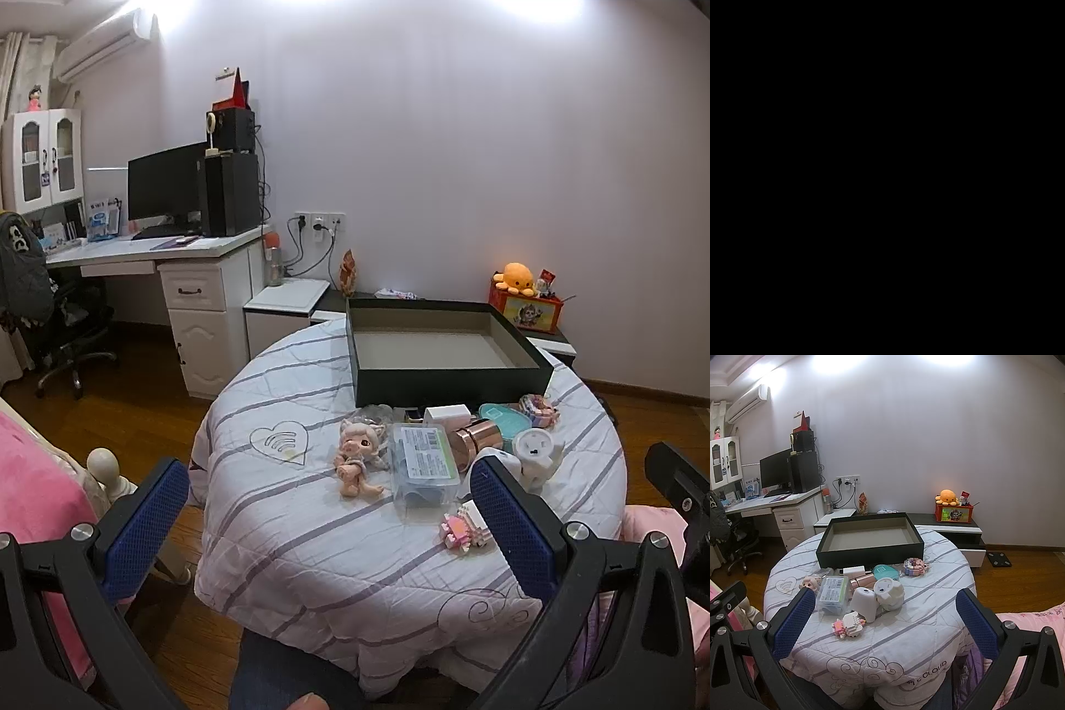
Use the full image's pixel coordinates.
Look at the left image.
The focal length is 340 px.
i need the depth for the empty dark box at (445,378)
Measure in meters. It's about 0.408 meters away.
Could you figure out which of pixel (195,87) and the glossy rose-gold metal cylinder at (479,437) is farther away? Pixel (195,87) is more distant.
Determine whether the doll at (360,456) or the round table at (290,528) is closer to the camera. The round table is closer to the camera.
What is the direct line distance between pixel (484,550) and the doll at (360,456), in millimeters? I get 150 millimeters.
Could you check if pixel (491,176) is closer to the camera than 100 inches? Yes.
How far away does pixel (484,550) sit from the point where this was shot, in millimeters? 248 millimeters from the camera.
